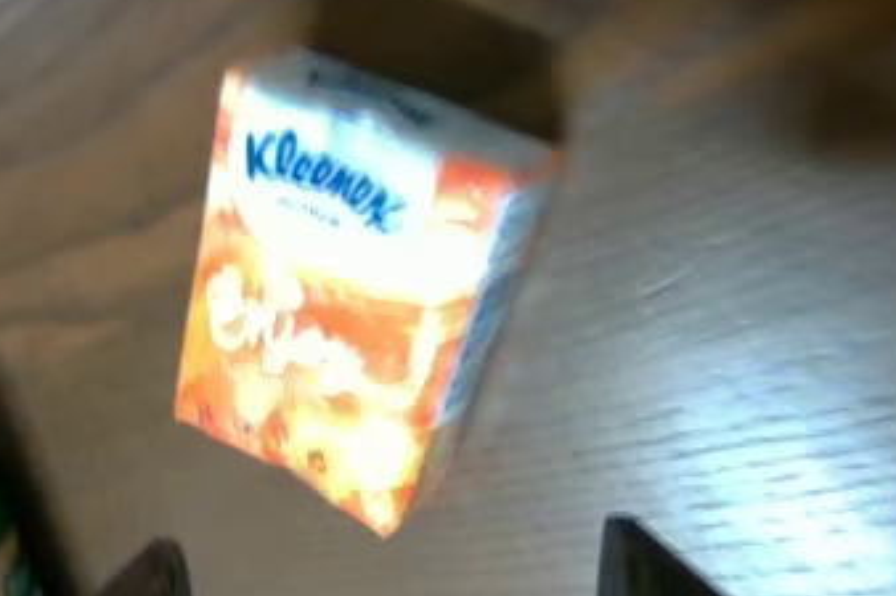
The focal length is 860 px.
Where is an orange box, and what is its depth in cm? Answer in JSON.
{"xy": [377, 192], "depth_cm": 12.7}
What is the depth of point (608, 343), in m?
0.148
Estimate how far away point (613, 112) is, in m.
0.135
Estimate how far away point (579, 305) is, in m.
0.149
